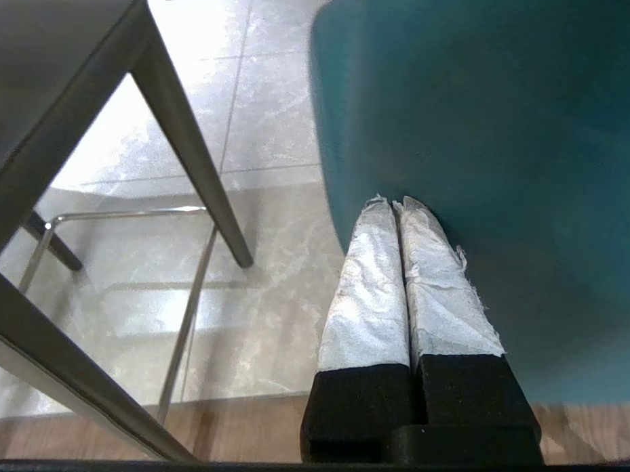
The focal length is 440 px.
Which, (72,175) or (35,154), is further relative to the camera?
(72,175)

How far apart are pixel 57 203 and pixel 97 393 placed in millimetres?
907

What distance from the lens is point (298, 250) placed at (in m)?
1.038

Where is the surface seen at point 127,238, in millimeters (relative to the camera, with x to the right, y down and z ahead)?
(-447, 6, 1120)

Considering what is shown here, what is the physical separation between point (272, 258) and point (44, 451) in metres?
0.544

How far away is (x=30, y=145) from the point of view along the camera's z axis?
1.303 feet

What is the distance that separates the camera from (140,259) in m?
1.074

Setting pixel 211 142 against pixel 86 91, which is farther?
pixel 211 142

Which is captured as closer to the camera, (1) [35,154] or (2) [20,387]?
(1) [35,154]

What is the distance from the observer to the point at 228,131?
1.352 m

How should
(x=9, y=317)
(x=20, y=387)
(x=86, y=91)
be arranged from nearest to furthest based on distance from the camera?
1. (x=9, y=317)
2. (x=86, y=91)
3. (x=20, y=387)

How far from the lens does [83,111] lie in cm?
46.2

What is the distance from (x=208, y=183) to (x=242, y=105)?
70.9 cm

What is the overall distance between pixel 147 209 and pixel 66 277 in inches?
9.54

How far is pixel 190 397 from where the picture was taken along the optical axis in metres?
0.843

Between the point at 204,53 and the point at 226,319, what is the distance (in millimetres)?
1149

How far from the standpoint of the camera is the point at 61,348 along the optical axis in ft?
1.410

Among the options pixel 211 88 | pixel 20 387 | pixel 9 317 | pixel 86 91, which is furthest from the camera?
pixel 211 88

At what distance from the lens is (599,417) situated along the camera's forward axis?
726 millimetres

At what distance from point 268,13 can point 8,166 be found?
169.9 cm

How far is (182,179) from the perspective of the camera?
4.099 ft

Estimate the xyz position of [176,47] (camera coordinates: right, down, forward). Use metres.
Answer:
(-0.514, -0.710, 1.733)

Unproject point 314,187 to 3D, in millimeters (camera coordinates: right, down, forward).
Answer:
(3, -124, 1166)
